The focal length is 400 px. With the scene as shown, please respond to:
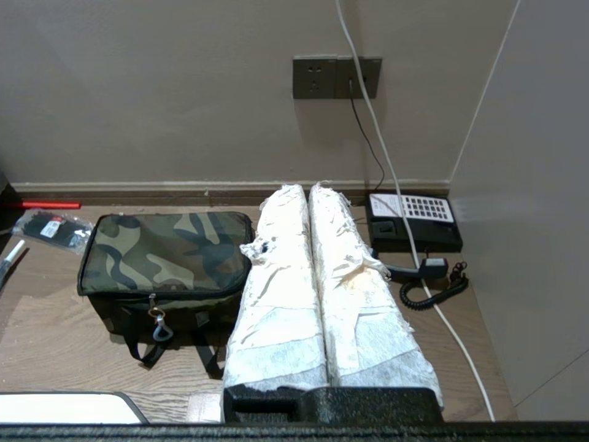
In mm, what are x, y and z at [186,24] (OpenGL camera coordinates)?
(-197, 359, -713)

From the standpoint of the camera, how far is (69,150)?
92.7 cm

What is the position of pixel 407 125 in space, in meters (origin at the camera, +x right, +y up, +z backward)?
(0.247, 0.210, -0.892)

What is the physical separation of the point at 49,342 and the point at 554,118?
1.006m

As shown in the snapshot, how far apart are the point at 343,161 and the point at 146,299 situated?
54.4 centimetres

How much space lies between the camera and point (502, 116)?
2.509 ft

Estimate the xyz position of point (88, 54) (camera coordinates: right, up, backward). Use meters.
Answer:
(-0.402, 0.325, -0.751)

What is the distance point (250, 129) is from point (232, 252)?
301 millimetres

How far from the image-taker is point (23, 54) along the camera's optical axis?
29.46 inches

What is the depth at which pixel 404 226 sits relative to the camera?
3.123 ft

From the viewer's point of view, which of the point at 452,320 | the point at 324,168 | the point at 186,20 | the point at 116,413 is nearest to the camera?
the point at 116,413

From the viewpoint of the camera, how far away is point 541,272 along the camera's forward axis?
650 mm

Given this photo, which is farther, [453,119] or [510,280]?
[453,119]

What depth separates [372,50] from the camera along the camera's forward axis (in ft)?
2.498

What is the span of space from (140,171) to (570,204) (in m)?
0.883

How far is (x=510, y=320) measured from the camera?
29.18 inches

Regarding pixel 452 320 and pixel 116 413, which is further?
pixel 452 320

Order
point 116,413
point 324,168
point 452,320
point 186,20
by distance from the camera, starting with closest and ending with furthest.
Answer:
point 116,413
point 186,20
point 452,320
point 324,168

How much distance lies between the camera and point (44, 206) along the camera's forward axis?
1.041m

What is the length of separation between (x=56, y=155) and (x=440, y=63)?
2.921ft

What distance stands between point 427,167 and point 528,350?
0.465 meters

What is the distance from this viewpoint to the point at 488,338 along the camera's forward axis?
814 mm

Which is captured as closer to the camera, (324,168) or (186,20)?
(186,20)
